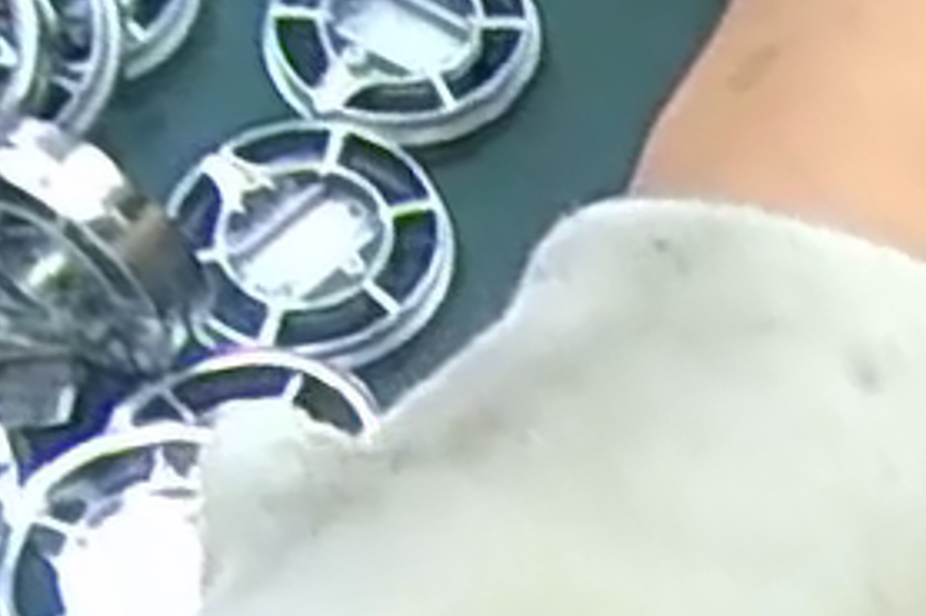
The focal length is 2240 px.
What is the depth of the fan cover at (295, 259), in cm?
30.7
